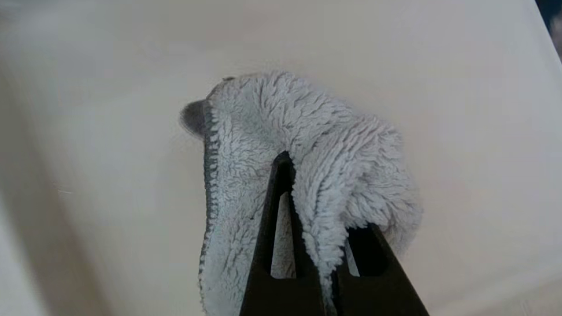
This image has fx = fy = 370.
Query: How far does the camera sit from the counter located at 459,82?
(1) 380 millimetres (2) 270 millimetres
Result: (2) 270 millimetres
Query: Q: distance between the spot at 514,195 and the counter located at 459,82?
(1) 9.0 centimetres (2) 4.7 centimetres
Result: (1) 9.0 centimetres
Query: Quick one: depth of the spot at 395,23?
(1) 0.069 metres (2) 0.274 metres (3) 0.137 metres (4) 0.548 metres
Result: (2) 0.274 metres
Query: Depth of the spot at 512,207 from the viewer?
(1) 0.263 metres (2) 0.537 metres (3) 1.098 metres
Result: (1) 0.263 metres
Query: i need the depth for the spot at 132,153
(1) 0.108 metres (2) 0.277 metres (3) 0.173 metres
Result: (2) 0.277 metres
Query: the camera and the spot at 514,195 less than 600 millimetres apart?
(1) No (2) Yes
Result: (2) Yes
